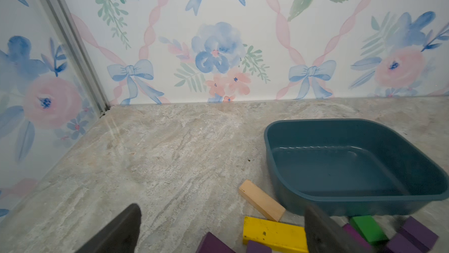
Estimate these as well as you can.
<question>If the box drawn around the green cube at x=364, y=223 is expanded until it covers the purple brick at x=213, y=251 too, which vertical edge of the box stays where it was, the right or left one?</question>
<answer>Right.</answer>
<question>Is the purple brick at x=213, y=251's pixel column index in the image lower than the yellow block at x=284, y=237's?</question>
<answer>Yes.</answer>
<question>If this photo were rotated 90 degrees counterclockwise, would the yellow block at x=284, y=237 be below or above the green cube at x=364, y=223?</question>
<answer>Below.</answer>
